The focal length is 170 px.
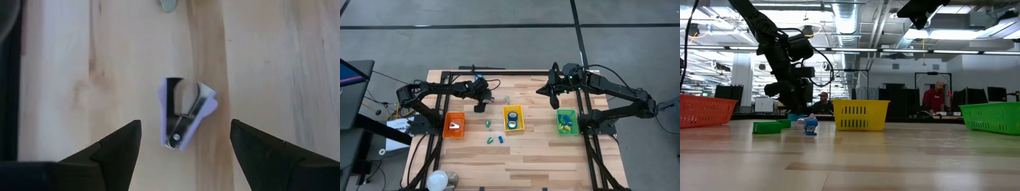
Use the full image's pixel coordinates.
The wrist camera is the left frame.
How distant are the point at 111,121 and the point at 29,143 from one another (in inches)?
4.12

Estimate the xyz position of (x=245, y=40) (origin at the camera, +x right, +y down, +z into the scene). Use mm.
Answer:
(58, -45, 134)

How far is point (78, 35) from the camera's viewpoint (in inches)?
7.00

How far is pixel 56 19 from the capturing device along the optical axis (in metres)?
0.187

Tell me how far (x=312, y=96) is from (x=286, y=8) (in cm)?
6.8

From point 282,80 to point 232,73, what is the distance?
0.036 m

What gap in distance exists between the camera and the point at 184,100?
14.4cm

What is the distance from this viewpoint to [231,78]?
13.5 centimetres

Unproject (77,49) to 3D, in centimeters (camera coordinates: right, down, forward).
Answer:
(-9.7, -5.0, 17.7)

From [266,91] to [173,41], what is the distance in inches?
3.33

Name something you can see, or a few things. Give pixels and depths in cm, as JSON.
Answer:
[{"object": "lavender stapler remover", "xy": [182, 115], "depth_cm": 13.8}]

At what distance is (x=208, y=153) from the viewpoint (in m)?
0.136

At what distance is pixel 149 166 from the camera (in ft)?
0.484

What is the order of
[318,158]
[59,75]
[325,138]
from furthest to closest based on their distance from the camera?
[59,75] → [325,138] → [318,158]

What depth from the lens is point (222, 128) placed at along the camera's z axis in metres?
0.134

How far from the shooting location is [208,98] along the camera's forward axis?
12.9cm

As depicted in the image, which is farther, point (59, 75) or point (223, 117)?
point (59, 75)
